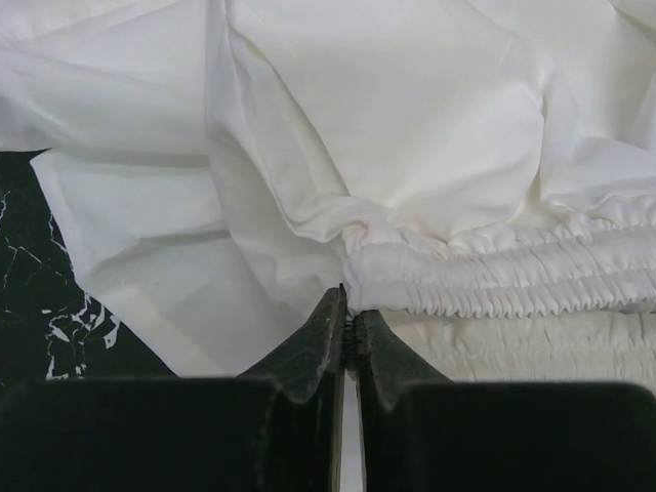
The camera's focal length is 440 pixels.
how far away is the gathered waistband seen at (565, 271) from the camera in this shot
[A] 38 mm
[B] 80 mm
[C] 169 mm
C
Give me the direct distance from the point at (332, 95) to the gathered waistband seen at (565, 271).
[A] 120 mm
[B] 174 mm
A
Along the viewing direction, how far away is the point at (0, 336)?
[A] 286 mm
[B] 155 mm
A
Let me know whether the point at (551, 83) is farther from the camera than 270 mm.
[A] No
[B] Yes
A
